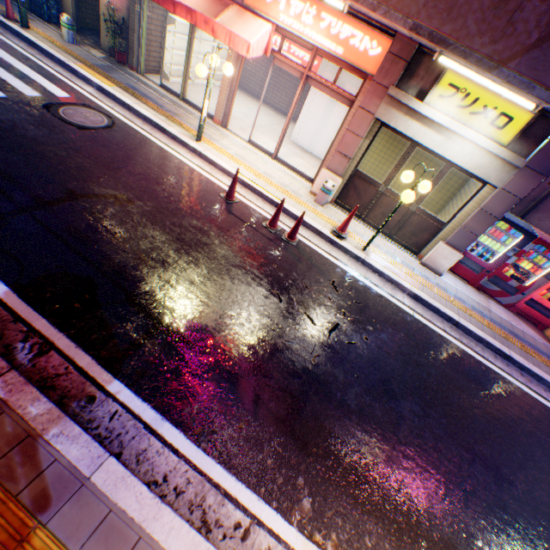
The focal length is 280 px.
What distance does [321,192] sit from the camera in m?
8.19

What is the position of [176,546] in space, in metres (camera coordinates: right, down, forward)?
(-0.87, 2.40, 2.43)

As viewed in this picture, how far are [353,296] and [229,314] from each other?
3.06 metres

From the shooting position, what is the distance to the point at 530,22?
15.2 feet

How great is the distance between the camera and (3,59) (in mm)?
7668

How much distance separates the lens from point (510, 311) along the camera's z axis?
8.30 meters

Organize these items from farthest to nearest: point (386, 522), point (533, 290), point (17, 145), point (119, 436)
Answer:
point (533, 290) > point (17, 145) > point (386, 522) > point (119, 436)

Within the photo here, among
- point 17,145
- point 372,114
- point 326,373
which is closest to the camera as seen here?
point 326,373

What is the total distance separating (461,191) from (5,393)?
1173 centimetres

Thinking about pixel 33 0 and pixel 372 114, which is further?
pixel 33 0

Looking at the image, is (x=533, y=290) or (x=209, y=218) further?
(x=533, y=290)

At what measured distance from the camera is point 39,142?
230 inches

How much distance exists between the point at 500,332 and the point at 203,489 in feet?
26.4

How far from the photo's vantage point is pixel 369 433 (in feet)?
13.5

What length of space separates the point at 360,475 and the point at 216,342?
2658mm

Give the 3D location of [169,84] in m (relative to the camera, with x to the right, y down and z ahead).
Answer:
(-4.17, -7.54, 10.90)

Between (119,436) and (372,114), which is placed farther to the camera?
(372,114)

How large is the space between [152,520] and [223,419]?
1155 mm

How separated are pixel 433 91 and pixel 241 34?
198 inches

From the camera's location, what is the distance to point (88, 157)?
6.09m

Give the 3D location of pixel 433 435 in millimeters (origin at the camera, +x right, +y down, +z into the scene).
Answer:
(2601, 2629, 4512)

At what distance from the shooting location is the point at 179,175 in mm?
6992

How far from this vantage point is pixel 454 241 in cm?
758
